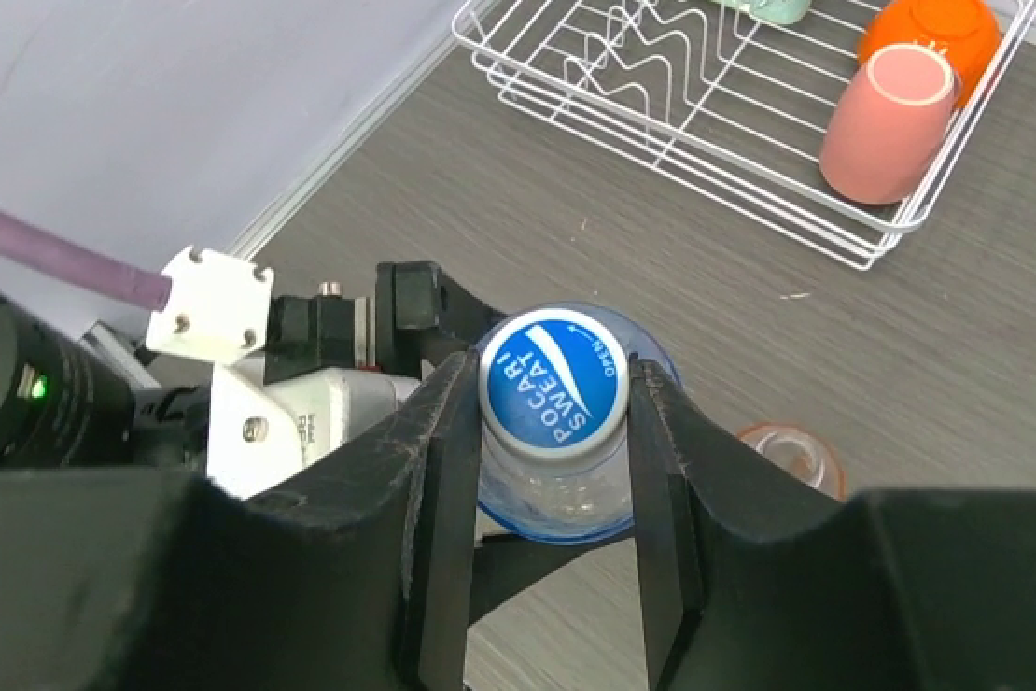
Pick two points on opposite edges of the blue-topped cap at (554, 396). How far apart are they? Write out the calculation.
Actual span ≈ 2.8 cm
Edge pixels: (554, 309), (554, 460)
Span in pixels = 460 − 309 = 151 px
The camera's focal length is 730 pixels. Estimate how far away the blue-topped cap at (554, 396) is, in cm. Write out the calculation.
Depth = focal length × actual span / span in pixels = 730 × 2.8 / 151 = 13.5 cm
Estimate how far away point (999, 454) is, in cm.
50.5
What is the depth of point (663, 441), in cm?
10.1
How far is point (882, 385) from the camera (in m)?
0.54
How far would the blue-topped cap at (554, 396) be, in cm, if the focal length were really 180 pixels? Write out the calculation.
Depth = focal length × actual span / span in pixels = 180 × 2.8 / 151 = 3.3 cm
